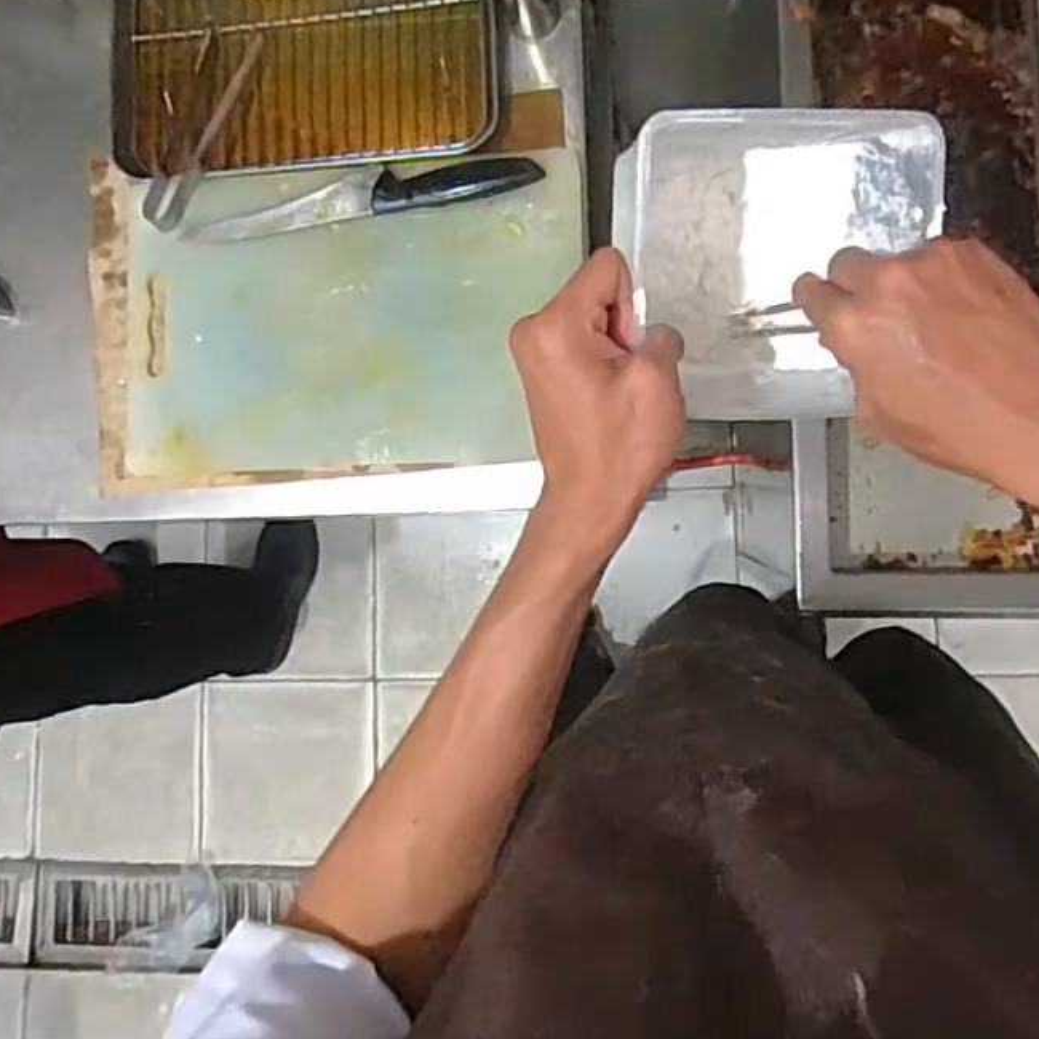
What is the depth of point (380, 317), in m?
0.665
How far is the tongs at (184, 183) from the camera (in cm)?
68.7
